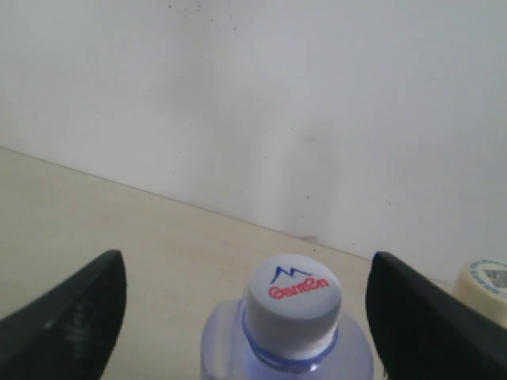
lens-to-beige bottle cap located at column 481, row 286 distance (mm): 158
